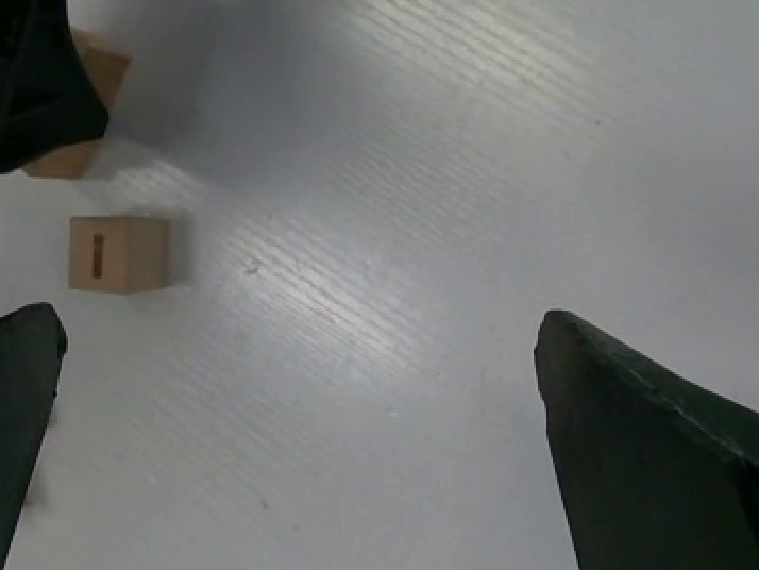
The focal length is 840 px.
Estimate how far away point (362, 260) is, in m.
0.33
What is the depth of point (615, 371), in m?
0.11
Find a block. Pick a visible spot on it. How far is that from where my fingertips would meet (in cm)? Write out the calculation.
Where the fingertips would meet: at (295, 327), depth: about 14.9 cm
Block: at (117, 258), depth: about 34.0 cm
Forward = object depth - fingertip depth = 34.0 - 14.9 = 19.1 cm
Right of the fingertips: about -7.9 cm
Down from the fingertips: about -0.4 cm
Distance = sqrt(forward^2 + right^2 + down^2) = sqrt(19.1^2 + (-7.9)^2 + (-0.4)^2) = 20.7 cm
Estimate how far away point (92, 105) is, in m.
0.34
